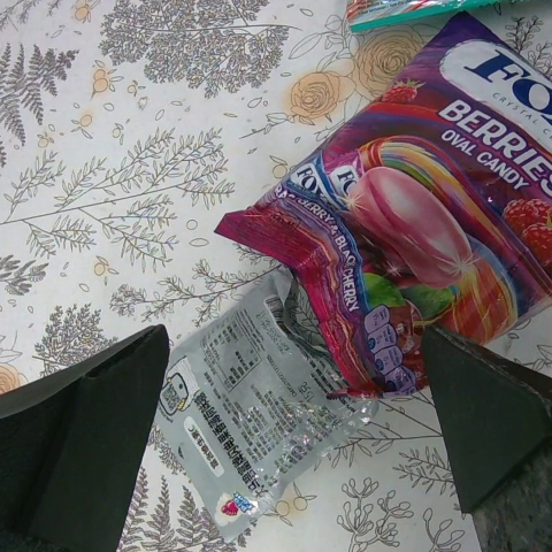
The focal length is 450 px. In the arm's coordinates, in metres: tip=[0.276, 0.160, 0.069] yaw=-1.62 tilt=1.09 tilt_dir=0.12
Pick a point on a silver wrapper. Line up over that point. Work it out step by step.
Silver wrapper: pixel (253, 420)
Where the gripper would land: (324, 343)
Gap right in the picture ≈ -0.037 m
Gap up in the picture ≈ -0.033 m
Picture right, in the arm's axes = (cos(yaw), sin(yaw)) = (cos(-1.62), sin(-1.62)) = (-0.049, -0.999)
Picture up, in the arm's axes = (-sin(yaw), cos(yaw)) = (0.999, -0.049)
Move = gap right · picture right + gap up · picture up = -0.037 · (-0.049, -0.999) + (-0.033) · (0.999, -0.049) = (-0.031, 0.039) m
Target = tip + move = (0.276, 0.160) + (-0.031, 0.039) = (0.245, 0.199) m
Distance to move = √((-0.031)² + 0.039²) = 0.050 m
Already lined up (within 0.02 m)? 0.050 ≥ 0.02, so no
